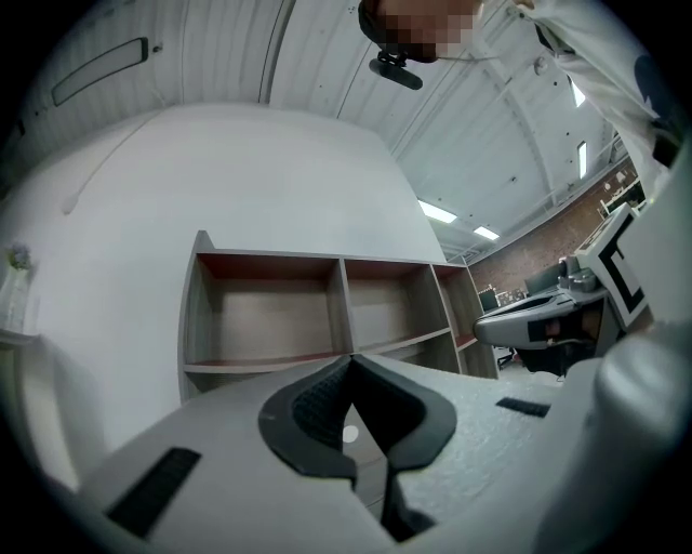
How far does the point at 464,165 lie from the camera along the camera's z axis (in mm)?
1726

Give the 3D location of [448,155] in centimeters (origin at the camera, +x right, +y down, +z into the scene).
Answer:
(129.4, -155.4, 161.2)

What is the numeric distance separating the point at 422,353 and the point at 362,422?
0.288 meters

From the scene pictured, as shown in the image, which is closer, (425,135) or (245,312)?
(245,312)

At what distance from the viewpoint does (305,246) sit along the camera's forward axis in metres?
0.508

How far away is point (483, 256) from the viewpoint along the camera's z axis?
4.010 meters

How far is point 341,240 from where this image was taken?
57.2cm

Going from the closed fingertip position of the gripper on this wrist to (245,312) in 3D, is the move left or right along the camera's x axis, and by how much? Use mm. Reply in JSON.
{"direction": "left", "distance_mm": 260}

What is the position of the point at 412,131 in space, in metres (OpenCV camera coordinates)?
(0.710, -1.579, 1.361)

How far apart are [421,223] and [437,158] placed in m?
1.638

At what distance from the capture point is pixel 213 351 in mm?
295

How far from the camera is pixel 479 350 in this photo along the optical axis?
1.696 ft

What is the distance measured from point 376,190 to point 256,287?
74.5cm

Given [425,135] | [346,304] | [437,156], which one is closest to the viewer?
[346,304]

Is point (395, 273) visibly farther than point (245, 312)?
Yes

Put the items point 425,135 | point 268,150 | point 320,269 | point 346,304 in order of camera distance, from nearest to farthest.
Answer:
point 346,304 → point 320,269 → point 268,150 → point 425,135

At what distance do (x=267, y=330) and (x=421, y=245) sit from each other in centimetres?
74.2

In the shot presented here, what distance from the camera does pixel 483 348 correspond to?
0.502 meters

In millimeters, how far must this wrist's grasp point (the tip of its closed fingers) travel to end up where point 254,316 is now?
354

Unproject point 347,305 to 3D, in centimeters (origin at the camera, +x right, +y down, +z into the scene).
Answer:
(0.1, 6.2, 33.5)

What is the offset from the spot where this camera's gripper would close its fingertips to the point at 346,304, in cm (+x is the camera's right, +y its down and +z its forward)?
(-1.0, 0.6, 22.7)

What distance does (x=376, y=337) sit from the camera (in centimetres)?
47.0

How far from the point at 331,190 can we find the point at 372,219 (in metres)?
0.219

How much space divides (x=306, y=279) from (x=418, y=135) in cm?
205.9

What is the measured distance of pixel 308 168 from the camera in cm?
67.8

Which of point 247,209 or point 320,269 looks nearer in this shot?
point 320,269

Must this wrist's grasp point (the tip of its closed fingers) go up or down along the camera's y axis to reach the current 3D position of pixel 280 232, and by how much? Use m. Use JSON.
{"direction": "up", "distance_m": 0.195}
